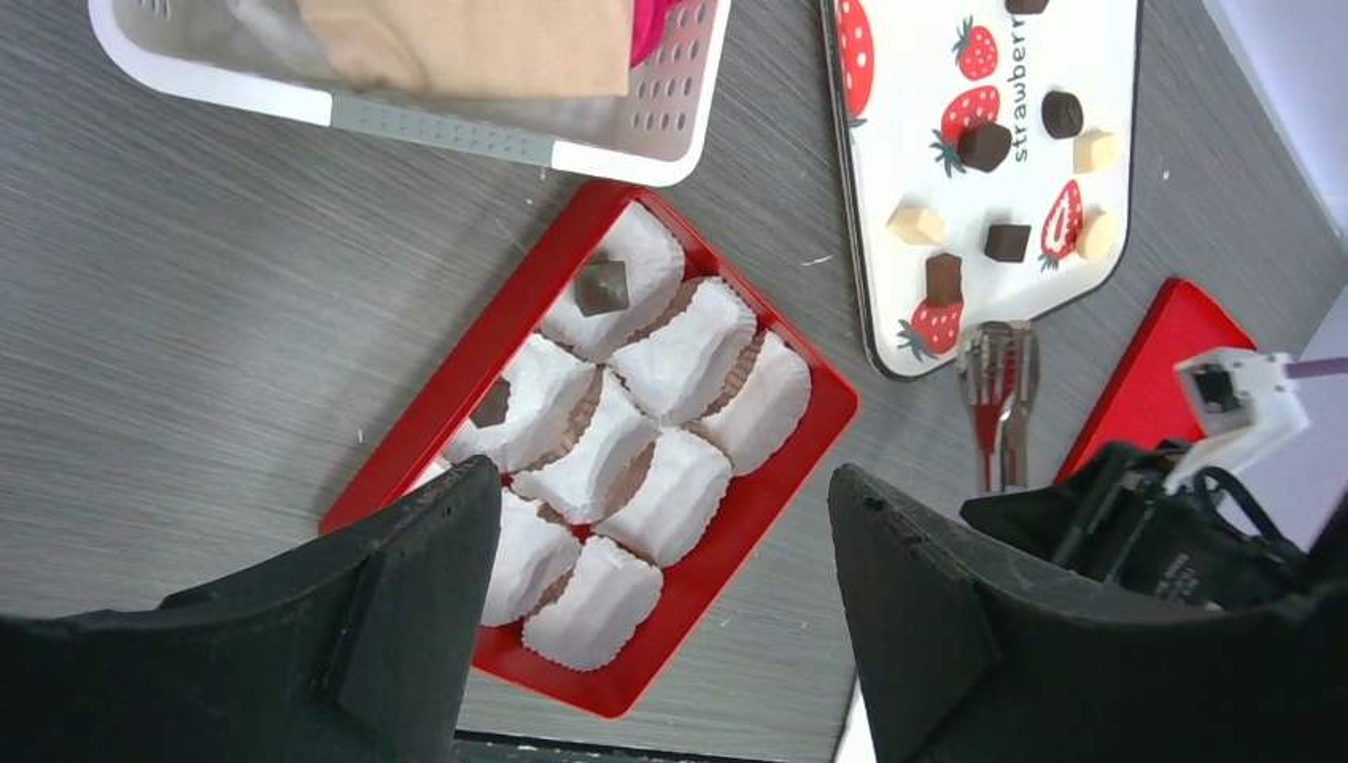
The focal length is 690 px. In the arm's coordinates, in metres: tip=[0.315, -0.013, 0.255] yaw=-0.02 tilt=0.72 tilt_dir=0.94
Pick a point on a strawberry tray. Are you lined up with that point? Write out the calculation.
Strawberry tray: at (984, 86)
Where the gripper would land, going straight down: (459, 296)
Gap right in the image ≈ 0.347 m
Gap up in the image ≈ 0.116 m
Image right, in the arm's axes = (cos(yaw), sin(yaw)) = (cos(-0.02), sin(-0.02)) = (1.000, -0.020)
Image up, in the arm's axes = (-sin(yaw), cos(yaw)) = (0.020, 1.000)
Move = gap right · image right + gap up · image up = 0.347 · (1.000, -0.020) + 0.116 · (0.020, 1.000) = (0.349, 0.109) m
Target = tip + move = (0.315, -0.013) + (0.349, 0.109) = (0.664, 0.096) m
Distance to move = √(0.349² + 0.109²) = 0.366 m
Lined up (within 0.02 m)? 0.366 ≥ 0.02, so no
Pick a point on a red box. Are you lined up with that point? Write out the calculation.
Red box: at (606, 690)
Where the gripper would land, going straight down: (459, 296)
Gap right in the image ≈ 0.060 m
Gap up in the image ≈ -0.247 m
Image right, in the arm's axes = (cos(yaw), sin(yaw)) = (cos(-0.02), sin(-0.02)) = (1.000, -0.020)
Image up, in the arm's axes = (-sin(yaw), cos(yaw)) = (0.020, 1.000)
Move = gap right · image right + gap up · image up = 0.060 · (1.000, -0.020) + (-0.247) · (0.020, 1.000) = (0.055, -0.248) m
Target = tip + move = (0.315, -0.013) + (0.055, -0.248) = (0.370, -0.261) m
Distance to move = √(0.055² + (-0.248)²) = 0.254 m
Lined up (within 0.02 m)? 0.254 ≥ 0.02, so no
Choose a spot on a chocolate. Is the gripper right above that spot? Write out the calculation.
Chocolate: at (984, 143)
Where the gripper would land, going straight down: (459, 296)
Gap right in the image ≈ 0.339 m
Gap up in the image ≈ 0.079 m
Image right, in the arm's axes = (cos(yaw), sin(yaw)) = (cos(-0.02), sin(-0.02)) = (1.000, -0.020)
Image up, in the arm's axes = (-sin(yaw), cos(yaw)) = (0.020, 1.000)
Move = gap right · image right + gap up · image up = 0.339 · (1.000, -0.020) + 0.079 · (0.020, 1.000) = (0.341, 0.072) m
Target = tip + move = (0.315, -0.013) + (0.341, 0.072) = (0.656, 0.059) m
Distance to move = √(0.341² + 0.072²) = 0.349 m
Lined up (within 0.02 m)? 0.349 ≥ 0.02, so no
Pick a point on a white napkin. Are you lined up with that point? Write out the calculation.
White napkin: at (577, 631)
Where the gripper would land, going straight down: (459, 296)
Gap right in the image ≈ 0.051 m
Gap up in the image ≈ -0.218 m
Image right, in the arm's axes = (cos(yaw), sin(yaw)) = (cos(-0.02), sin(-0.02)) = (1.000, -0.020)
Image up, in the arm's axes = (-sin(yaw), cos(yaw)) = (0.020, 1.000)
Move = gap right · image right + gap up · image up = 0.051 · (1.000, -0.020) + (-0.218) · (0.020, 1.000) = (0.047, -0.219) m
Target = tip + move = (0.315, -0.013) + (0.047, -0.219) = (0.362, -0.232) m
Distance to move = √(0.047² + (-0.219)²) = 0.224 m
Lined up (within 0.02 m)? 0.224 ≥ 0.02, so no
